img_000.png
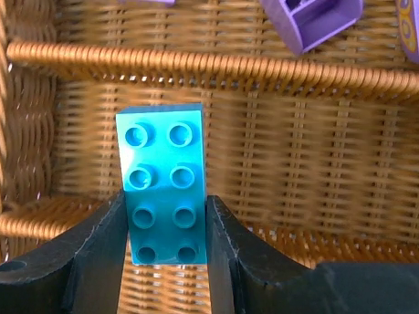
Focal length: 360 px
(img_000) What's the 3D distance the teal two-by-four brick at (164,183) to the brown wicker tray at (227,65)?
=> Best guess: 59 millimetres.
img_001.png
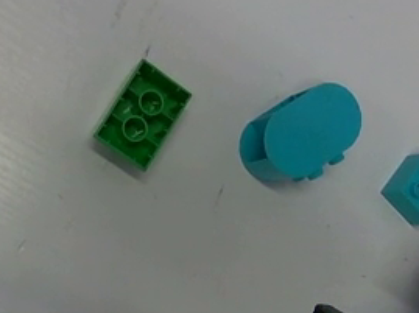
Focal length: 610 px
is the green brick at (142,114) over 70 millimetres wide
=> No.
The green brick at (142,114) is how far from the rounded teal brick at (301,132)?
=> Around 84 millimetres.
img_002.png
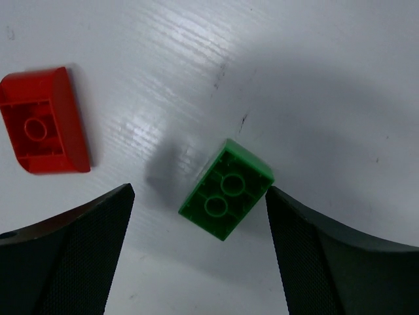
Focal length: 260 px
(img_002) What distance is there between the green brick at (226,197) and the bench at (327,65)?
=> ~87 millimetres
